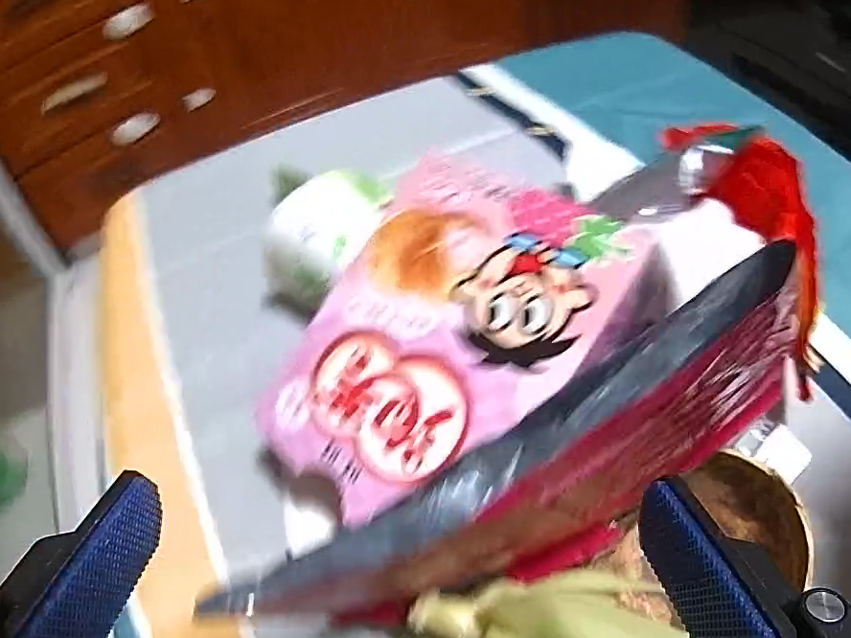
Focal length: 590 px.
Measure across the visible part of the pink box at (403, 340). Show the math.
Real size ≈ 16.3 cm
Edges: (268, 441), (585, 206)
Size in the image = sqrt((585 - 268)^2 + (441 - 206)^2) = 395 px
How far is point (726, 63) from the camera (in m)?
0.810
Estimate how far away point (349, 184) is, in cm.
33.6
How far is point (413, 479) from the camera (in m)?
0.208
